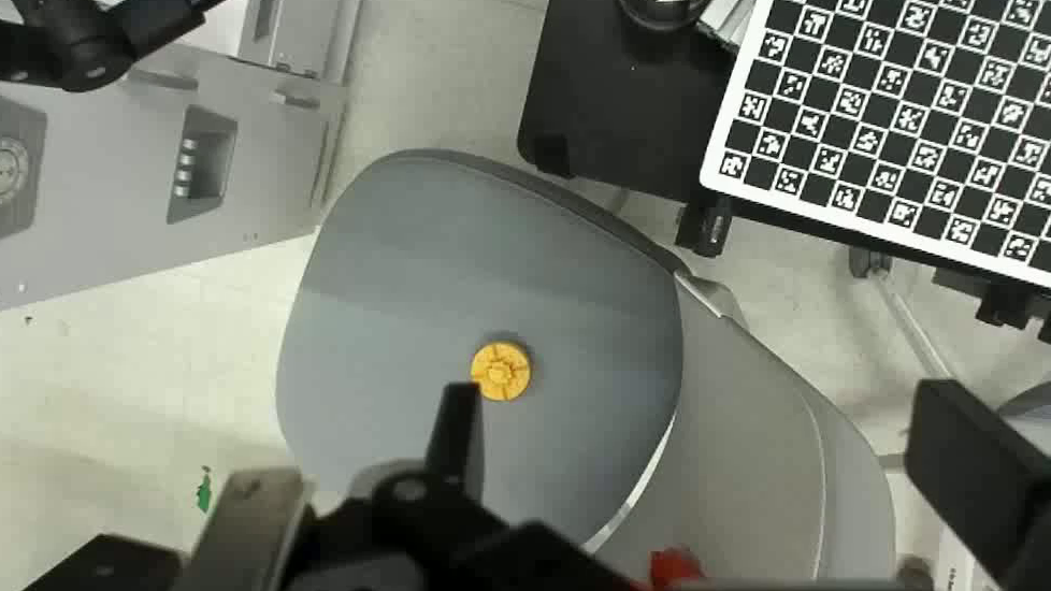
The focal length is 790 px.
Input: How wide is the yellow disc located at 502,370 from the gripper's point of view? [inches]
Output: 3.1 inches
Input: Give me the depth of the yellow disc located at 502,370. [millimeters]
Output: 969 millimeters
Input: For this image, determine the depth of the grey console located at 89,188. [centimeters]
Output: 79.7 centimeters
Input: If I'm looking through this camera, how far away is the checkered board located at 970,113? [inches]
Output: 21.9 inches
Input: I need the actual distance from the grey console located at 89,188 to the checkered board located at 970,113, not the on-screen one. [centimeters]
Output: 80.2 centimeters
